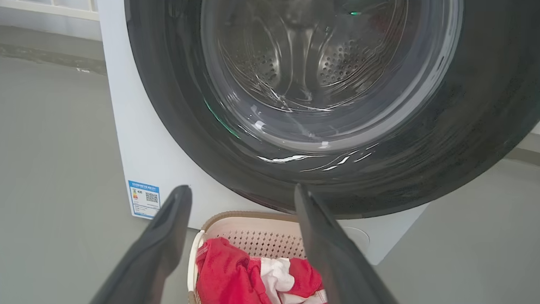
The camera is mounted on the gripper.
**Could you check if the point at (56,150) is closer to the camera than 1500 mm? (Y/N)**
Y

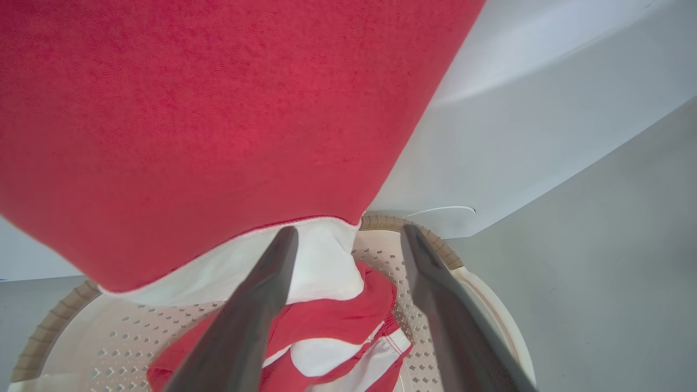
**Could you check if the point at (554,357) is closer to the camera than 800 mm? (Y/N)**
Y

